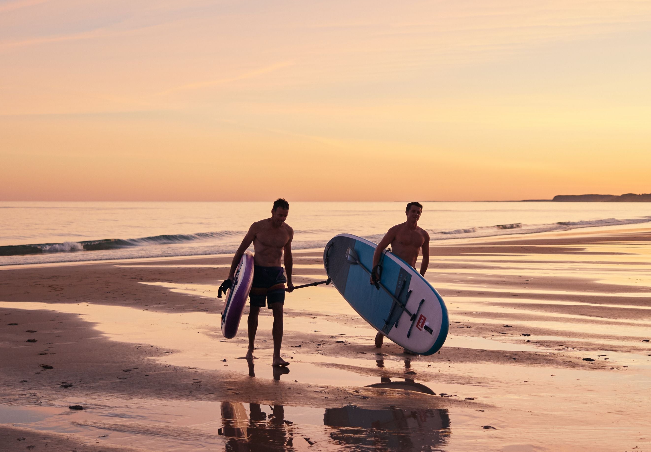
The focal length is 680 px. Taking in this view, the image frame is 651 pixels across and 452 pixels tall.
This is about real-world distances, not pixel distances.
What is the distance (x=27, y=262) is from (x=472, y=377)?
19.6 m

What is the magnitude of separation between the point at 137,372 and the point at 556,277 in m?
11.0

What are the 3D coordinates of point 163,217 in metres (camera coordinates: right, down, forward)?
(-16.56, -0.95, 71.35)

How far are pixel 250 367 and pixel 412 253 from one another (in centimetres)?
297

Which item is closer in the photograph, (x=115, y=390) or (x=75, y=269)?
(x=115, y=390)

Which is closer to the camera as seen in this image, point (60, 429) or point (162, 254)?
point (60, 429)

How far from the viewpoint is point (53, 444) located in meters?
5.01

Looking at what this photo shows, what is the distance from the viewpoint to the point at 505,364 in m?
7.21

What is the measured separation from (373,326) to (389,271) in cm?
73

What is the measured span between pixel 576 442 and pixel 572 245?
2388cm

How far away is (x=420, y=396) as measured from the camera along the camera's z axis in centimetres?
618

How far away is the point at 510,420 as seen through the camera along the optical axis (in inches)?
210

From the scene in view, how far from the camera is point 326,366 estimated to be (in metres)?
7.44

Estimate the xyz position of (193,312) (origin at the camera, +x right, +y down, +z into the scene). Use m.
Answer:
(-2.13, 1.39, 11.33)

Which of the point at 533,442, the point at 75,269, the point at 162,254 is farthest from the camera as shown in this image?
the point at 162,254

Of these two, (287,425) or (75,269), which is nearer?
(287,425)

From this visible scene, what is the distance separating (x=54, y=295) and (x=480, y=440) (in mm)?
10967

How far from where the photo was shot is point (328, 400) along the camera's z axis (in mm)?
6081

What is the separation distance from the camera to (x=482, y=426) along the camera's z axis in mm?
5191

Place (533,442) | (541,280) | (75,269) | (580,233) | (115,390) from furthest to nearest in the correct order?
1. (580,233)
2. (75,269)
3. (541,280)
4. (115,390)
5. (533,442)

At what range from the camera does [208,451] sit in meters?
4.79

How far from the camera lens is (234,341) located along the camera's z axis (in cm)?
895

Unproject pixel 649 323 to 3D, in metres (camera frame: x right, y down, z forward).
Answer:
(4.53, 1.37, 9.42)
